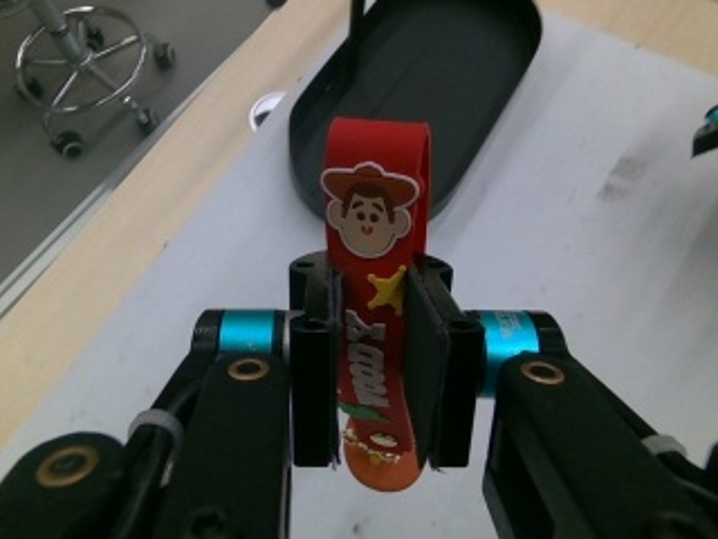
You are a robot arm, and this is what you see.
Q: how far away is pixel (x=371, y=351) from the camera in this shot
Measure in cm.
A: ~11.9 centimeters
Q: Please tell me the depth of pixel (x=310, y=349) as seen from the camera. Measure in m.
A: ~0.079 meters
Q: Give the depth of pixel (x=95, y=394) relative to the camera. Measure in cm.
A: ~35.0 centimeters
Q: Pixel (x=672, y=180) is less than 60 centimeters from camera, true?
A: Yes
